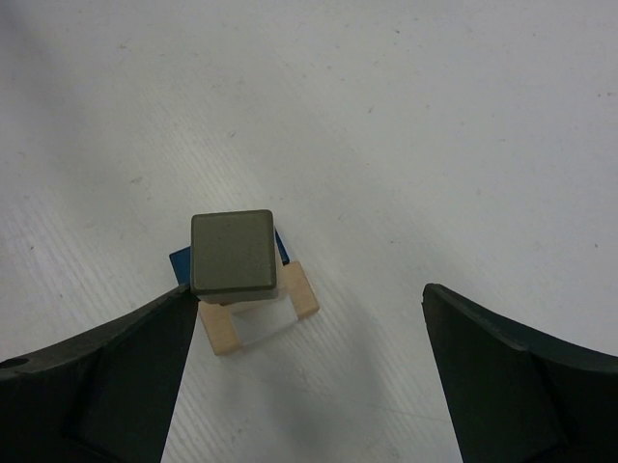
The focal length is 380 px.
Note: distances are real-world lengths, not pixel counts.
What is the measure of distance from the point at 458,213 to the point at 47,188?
0.815 feet

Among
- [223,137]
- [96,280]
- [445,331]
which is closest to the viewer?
[445,331]

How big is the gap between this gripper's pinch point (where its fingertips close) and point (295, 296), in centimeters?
5.5

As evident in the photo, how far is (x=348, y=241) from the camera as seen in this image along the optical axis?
227 millimetres

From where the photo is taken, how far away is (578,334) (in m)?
0.223

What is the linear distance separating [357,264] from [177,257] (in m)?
0.101

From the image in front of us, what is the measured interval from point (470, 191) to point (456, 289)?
0.216ft

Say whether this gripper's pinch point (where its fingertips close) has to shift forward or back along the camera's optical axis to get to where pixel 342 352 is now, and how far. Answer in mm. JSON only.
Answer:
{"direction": "forward", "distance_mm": 59}

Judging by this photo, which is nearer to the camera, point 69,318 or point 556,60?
point 69,318

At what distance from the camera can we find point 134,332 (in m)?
0.095

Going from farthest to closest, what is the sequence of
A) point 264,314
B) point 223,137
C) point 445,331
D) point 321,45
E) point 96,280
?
point 321,45, point 223,137, point 96,280, point 264,314, point 445,331

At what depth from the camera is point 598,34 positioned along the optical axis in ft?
0.963

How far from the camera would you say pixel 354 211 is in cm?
23.3

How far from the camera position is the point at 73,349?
0.083m

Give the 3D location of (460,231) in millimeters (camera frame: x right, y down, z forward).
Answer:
(89, -3, 235)

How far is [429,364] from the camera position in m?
0.211

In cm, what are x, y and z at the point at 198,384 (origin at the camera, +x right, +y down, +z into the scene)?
(-6.2, 7.7, 19.7)

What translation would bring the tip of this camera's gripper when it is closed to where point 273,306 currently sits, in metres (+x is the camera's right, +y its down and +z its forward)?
(-0.019, 0.015, 0.035)

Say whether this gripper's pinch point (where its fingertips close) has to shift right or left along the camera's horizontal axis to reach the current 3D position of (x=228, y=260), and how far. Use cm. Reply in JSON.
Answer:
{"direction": "left", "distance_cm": 2.9}

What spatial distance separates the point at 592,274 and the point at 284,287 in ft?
0.632

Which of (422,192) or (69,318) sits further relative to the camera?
(422,192)

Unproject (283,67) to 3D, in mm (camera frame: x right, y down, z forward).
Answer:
(-23, -117, 259)

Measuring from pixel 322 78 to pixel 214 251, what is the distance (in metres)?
0.176

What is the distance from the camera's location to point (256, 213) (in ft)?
0.443

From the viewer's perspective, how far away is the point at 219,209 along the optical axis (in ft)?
0.742

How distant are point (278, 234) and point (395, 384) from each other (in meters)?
0.105

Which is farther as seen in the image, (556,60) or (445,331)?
(556,60)
